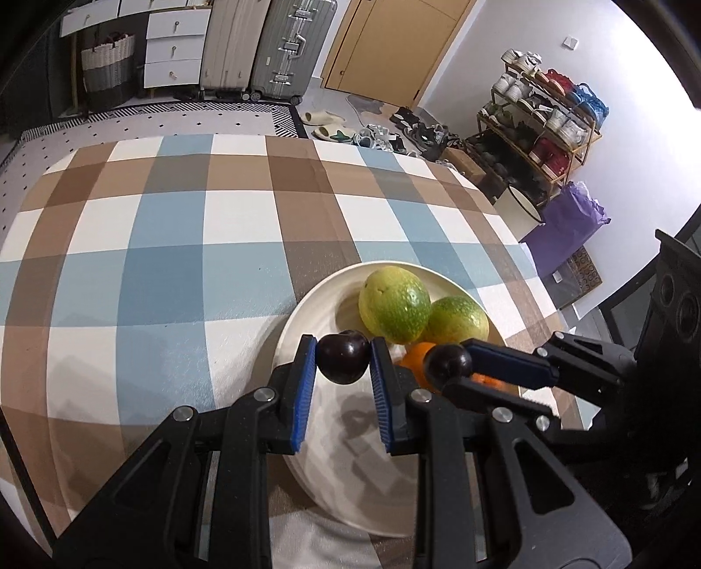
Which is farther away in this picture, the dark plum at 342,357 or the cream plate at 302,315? cream plate
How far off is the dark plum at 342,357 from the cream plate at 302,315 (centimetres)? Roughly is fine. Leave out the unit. 7
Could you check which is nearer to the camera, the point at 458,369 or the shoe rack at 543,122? point at 458,369
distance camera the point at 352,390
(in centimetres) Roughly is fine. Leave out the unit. 18
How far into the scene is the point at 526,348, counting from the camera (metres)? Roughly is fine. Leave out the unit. 0.28
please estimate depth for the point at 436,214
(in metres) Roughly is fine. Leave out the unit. 0.36
